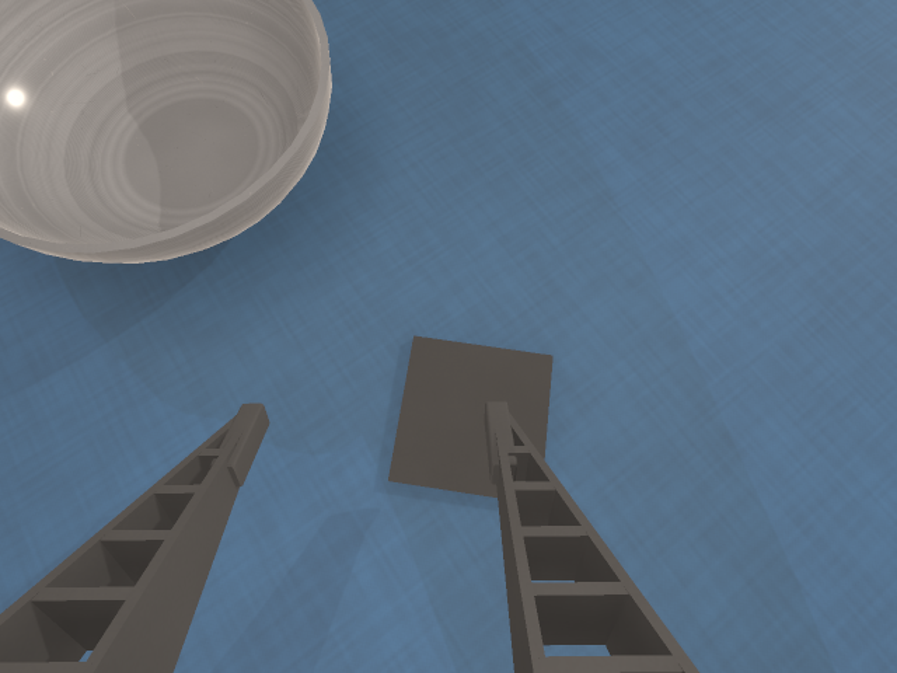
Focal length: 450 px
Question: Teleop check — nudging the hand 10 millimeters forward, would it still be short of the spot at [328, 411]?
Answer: yes

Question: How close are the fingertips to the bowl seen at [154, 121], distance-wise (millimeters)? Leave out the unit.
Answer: 174

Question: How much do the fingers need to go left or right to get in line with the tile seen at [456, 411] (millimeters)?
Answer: right: 26

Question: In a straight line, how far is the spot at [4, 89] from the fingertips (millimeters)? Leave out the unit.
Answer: 198

